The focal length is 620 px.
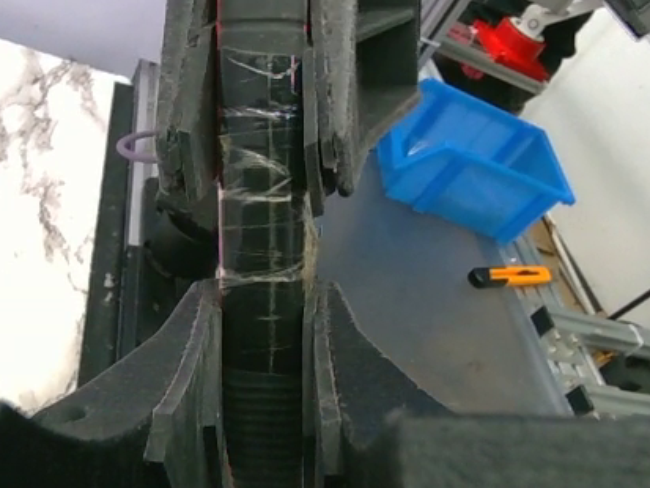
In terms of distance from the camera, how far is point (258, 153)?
11.5 cm

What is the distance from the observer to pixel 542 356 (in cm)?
76.2

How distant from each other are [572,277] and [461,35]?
63.25 inches

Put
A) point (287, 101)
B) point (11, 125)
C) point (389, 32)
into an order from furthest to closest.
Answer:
point (11, 125) → point (389, 32) → point (287, 101)

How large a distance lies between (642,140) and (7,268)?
8.646 ft

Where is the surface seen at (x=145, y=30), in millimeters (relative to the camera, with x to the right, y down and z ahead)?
(-211, -251, 705)

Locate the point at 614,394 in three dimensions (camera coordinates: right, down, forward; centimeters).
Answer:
(33.9, 17.6, 74.2)

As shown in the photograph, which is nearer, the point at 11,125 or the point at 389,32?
the point at 389,32

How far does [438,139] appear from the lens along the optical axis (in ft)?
2.984

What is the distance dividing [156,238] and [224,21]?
436 mm

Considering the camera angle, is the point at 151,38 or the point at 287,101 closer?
the point at 287,101

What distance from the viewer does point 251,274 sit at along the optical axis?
4.63 inches

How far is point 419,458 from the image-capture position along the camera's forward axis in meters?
0.033

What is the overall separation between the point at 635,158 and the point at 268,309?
279.2cm

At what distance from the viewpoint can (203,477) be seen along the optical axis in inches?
3.40

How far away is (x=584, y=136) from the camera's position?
9.199ft

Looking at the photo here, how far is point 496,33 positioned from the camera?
140.5 centimetres

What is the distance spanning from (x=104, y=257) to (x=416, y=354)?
1.070 ft

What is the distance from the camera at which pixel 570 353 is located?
0.790 meters

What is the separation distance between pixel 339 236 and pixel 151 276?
0.247 meters

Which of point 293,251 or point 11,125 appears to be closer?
point 293,251

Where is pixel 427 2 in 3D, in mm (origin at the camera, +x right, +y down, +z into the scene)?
(117, -277, 701)

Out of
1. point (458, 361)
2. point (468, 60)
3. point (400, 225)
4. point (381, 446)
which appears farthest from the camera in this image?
point (468, 60)
